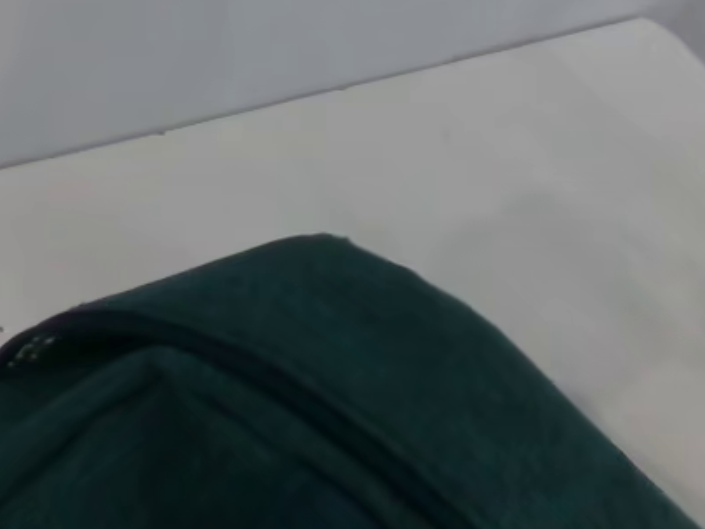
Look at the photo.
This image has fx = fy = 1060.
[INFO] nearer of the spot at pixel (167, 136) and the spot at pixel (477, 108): The spot at pixel (167, 136)
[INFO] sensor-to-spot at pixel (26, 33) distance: 0.367 meters
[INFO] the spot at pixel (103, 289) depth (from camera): 0.411 meters
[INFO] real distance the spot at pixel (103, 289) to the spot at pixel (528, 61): 0.388 meters
